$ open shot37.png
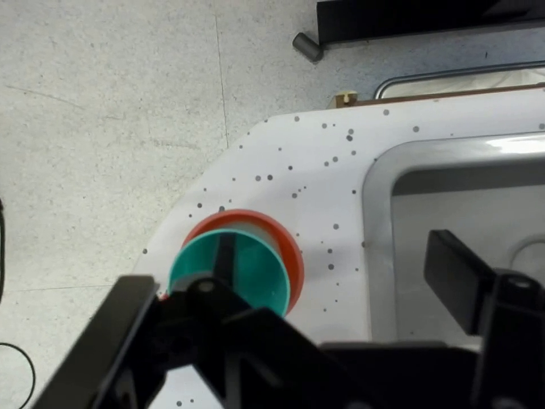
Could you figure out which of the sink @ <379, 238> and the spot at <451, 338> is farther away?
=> the spot at <451, 338>
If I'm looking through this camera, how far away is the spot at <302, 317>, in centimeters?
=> 24 centimetres
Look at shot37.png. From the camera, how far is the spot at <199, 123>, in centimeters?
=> 77 centimetres
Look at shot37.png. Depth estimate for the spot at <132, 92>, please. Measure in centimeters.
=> 77 centimetres
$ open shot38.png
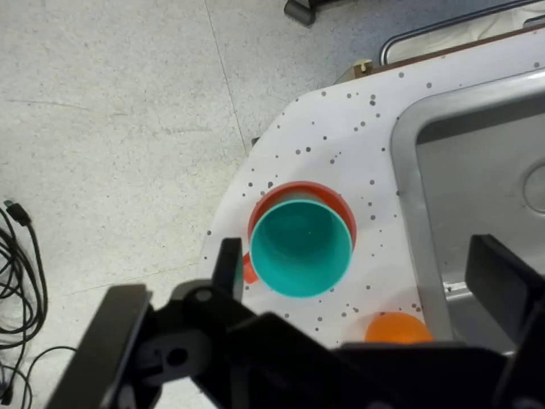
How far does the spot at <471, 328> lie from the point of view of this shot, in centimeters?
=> 29 centimetres
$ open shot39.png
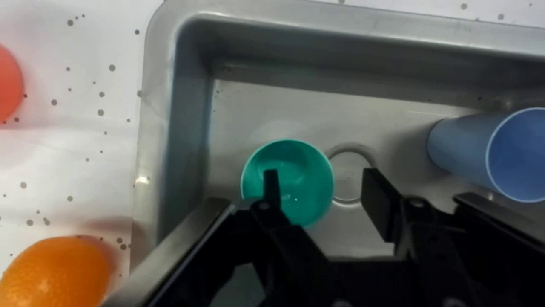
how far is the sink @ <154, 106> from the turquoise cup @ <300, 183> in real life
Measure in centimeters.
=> 10 centimetres
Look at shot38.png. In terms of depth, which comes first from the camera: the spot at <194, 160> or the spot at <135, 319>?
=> the spot at <135, 319>
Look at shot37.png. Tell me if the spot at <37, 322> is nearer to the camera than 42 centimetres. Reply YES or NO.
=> NO
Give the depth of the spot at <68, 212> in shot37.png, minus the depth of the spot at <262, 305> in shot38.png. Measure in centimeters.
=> 53 centimetres
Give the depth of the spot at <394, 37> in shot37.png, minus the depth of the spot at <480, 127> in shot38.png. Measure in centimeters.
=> 43 centimetres
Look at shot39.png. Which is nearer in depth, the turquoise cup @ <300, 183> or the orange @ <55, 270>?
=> the orange
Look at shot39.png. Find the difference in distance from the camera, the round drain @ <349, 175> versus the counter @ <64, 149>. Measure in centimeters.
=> 5 centimetres
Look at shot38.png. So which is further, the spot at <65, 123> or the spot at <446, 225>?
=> the spot at <65, 123>
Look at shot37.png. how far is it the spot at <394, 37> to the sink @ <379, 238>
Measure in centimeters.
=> 60 centimetres
